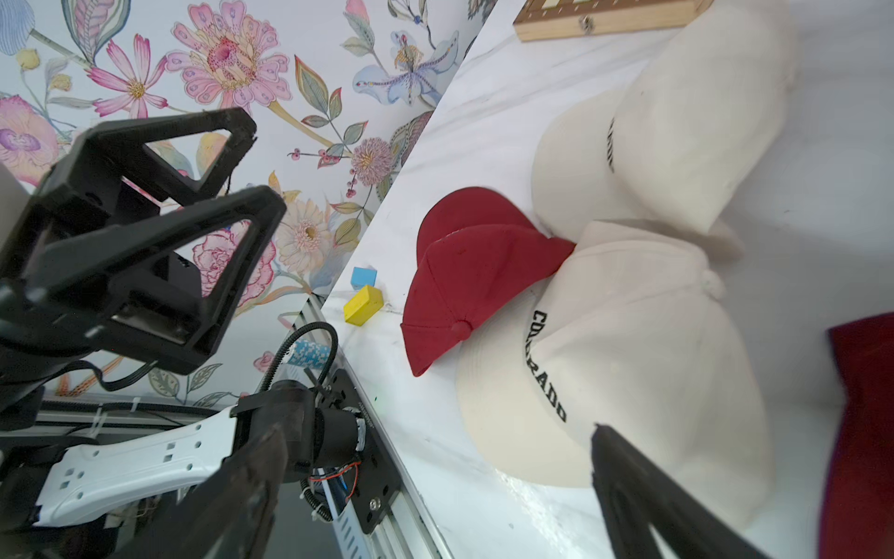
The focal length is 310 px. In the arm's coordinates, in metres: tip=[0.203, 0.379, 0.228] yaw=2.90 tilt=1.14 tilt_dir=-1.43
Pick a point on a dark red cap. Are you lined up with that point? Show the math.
Dark red cap: pixel (485, 262)
Going straight down, the gripper lands at: (616, 460)
Error right in the picture ≈ -0.049 m
Error up in the picture ≈ 0.138 m
Picture right, in the arm's axes = (cos(yaw), sin(yaw)) = (cos(2.90), sin(2.90)) = (-0.971, 0.239)
Picture up, in the arm's axes = (-sin(yaw), cos(yaw)) = (-0.239, -0.971)
Move = error right × picture right + error up × picture up = -0.049 × (-0.971, 0.239) + 0.138 × (-0.239, -0.971) = (0.015, -0.146) m
Target = tip + move = (0.203, 0.379) + (0.015, -0.146) = (0.218, 0.233) m
Length of the move = √(0.015² + (-0.146)²) = 0.147 m
Lined up (within 0.02 m)? 0.147 ≥ 0.02, so no
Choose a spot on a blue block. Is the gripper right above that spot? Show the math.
Blue block: pixel (364, 276)
Going straight down, the gripper lands at: (616, 460)
Error right in the picture ≈ -0.318 m
Error up in the picture ≈ 0.251 m
Picture right, in the arm's axes = (cos(yaw), sin(yaw)) = (cos(2.90), sin(2.90)) = (-0.971, 0.239)
Picture up, in the arm's axes = (-sin(yaw), cos(yaw)) = (-0.239, -0.971)
Move = error right × picture right + error up × picture up = -0.318 × (-0.971, 0.239) + 0.251 × (-0.239, -0.971) = (0.249, -0.320) m
Target = tip + move = (0.203, 0.379) + (0.249, -0.320) = (0.452, 0.059) m
Length of the move = √(0.249² + (-0.320)²) = 0.405 m
Lined up (within 0.02 m)? 0.405 ≥ 0.02, so no
